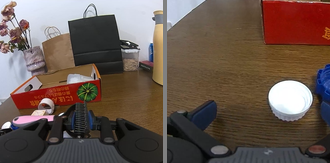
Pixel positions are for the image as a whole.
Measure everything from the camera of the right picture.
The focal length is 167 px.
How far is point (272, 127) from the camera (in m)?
0.146
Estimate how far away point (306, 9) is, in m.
0.211
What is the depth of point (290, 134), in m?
0.140
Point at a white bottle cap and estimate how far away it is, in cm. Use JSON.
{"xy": [290, 103], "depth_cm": 14.8}
